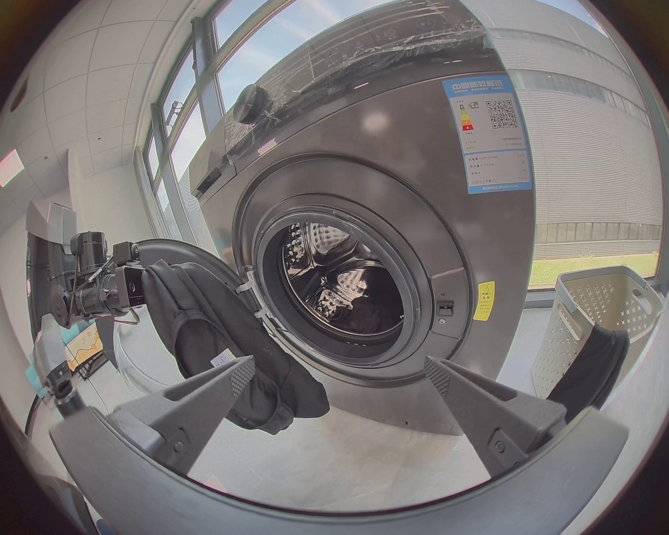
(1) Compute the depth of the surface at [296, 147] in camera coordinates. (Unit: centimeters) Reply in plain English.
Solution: 19.5 centimetres.
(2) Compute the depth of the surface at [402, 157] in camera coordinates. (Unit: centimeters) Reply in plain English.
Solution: 15.2 centimetres.
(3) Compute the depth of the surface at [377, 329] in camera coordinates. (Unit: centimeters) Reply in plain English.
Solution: 40.8 centimetres.
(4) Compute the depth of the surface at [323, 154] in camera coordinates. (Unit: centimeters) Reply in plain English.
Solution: 18.7 centimetres.
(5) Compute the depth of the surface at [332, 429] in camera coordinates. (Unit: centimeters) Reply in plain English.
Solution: 45.4 centimetres.
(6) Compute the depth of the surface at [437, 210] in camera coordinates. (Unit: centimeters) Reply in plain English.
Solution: 16.0 centimetres.
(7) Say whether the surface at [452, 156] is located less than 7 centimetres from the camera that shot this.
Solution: No
